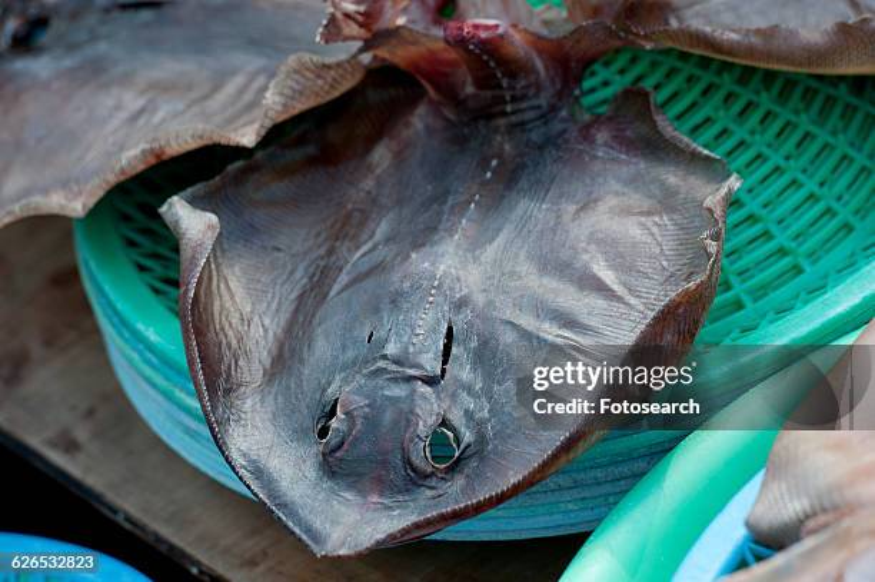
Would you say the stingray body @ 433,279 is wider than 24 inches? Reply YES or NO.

NO

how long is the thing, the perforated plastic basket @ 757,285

16.3 inches

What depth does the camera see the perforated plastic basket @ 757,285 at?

39.9 inches

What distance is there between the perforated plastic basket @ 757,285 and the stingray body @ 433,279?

8.5 inches

